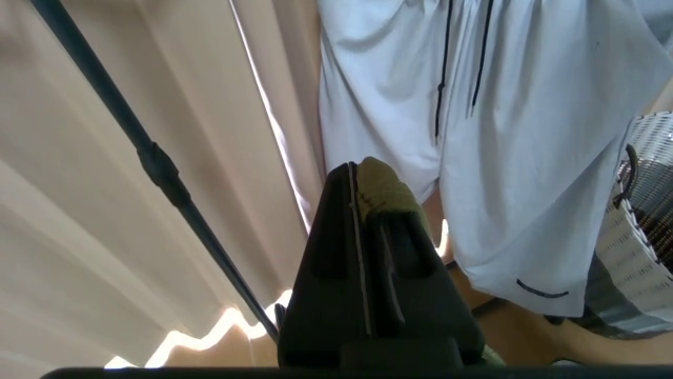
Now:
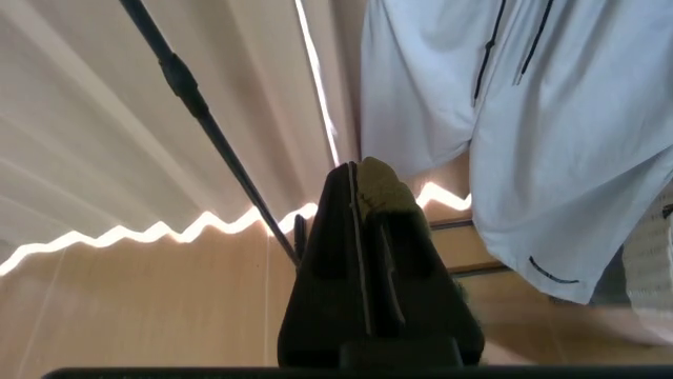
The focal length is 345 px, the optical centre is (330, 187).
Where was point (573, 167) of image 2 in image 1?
[539, 178]
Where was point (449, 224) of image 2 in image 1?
hidden
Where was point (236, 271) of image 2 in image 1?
out of view
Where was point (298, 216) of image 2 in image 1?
[277, 305]
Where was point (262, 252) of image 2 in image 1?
[246, 356]
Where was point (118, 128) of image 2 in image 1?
[63, 248]
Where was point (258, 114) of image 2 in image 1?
[222, 201]
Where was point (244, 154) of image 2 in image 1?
hidden
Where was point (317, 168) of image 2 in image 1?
[288, 247]
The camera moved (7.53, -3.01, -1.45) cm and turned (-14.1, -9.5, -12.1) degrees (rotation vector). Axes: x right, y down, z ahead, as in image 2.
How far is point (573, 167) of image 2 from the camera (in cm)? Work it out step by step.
In image 1: (539, 178)
Lens distortion: small
Corrected for the turn = (539, 178) rotated by (14.1, 9.5, 12.1) degrees = (639, 143)
Shift in x = 639 - 573 = 66 px
Pixels from centre = 639 - 330 = 309 px
Depth = (focal length * move right - pixels from centre * move ahead) / shift = (345 * 7.53 - 309 * (-1.45)) / 66 = (2597.85 - (-448.05)) / 66 = 3045.9 / 66 = 46.1 cm
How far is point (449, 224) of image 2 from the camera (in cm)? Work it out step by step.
In image 1: hidden, so can't triangulate
Depth ≈ 115.7 cm
